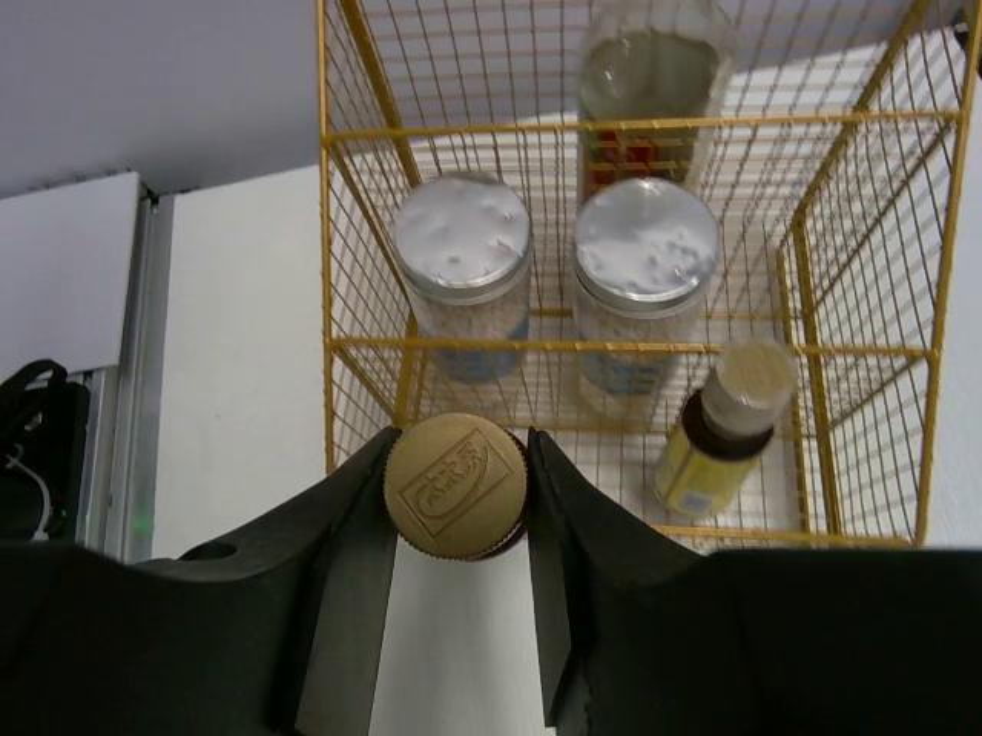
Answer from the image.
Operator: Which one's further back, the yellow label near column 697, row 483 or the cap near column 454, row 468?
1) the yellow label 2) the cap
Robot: 1
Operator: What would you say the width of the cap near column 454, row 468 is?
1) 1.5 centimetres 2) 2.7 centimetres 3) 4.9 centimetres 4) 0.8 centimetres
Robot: 2
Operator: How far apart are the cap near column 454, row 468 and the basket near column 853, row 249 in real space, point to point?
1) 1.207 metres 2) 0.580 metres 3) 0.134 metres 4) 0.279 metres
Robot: 4
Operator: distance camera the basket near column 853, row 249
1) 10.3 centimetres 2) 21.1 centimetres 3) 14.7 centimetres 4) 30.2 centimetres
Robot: 4
